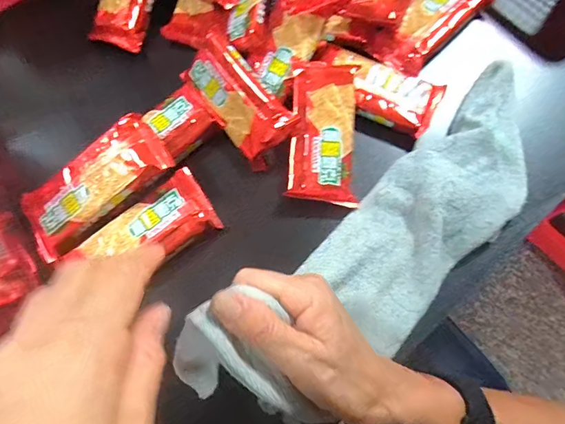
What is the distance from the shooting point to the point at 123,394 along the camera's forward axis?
14.8cm

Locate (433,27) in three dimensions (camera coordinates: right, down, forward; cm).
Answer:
(13.8, -16.9, 37.1)

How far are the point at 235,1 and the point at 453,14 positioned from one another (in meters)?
0.200

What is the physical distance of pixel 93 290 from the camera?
0.527ft

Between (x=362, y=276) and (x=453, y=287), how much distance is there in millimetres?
832

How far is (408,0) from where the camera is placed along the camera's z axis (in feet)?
1.227

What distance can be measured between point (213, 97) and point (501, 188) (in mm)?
248

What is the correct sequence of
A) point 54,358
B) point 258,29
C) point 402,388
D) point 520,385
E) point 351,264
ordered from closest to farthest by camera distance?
point 54,358 < point 402,388 < point 351,264 < point 258,29 < point 520,385

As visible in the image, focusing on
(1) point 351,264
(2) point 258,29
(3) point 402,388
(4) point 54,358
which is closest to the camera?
(4) point 54,358

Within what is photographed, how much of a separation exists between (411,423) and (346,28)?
0.326m

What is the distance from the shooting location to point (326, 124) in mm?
331

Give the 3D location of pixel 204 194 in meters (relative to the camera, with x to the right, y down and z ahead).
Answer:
(-0.065, -0.015, 0.342)

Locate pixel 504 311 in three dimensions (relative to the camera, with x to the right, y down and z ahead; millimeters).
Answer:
(555, 250, 1017)

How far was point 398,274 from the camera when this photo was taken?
1.022 ft

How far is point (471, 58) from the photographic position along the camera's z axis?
0.417 metres

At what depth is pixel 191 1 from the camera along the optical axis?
390mm

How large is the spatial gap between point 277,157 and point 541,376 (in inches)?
38.00

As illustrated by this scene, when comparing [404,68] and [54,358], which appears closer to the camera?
[54,358]

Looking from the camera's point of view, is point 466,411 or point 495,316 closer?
point 466,411

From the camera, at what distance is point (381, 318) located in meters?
0.300

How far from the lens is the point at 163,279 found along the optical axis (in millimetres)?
316

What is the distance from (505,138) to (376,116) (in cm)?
11.2

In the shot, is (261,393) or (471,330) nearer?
(261,393)
